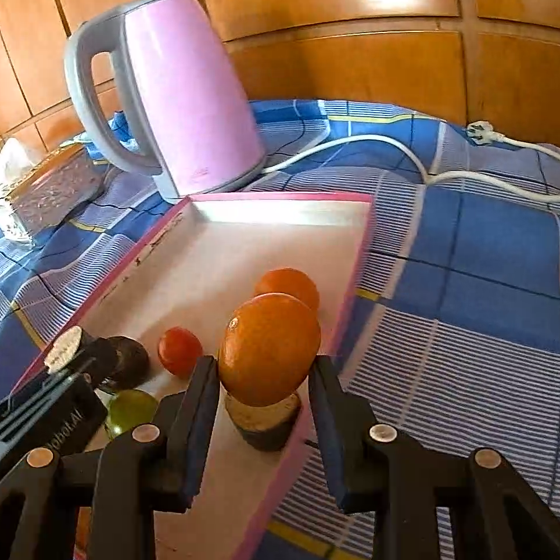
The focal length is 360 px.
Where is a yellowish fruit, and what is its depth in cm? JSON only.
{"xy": [269, 347], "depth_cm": 10.6}
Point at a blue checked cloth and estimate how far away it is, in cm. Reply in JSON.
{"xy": [469, 345], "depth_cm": 18.8}
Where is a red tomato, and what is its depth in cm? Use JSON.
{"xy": [178, 347], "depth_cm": 20.4}
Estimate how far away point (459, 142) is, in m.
0.362
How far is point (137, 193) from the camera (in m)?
0.478
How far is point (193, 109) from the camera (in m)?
0.339
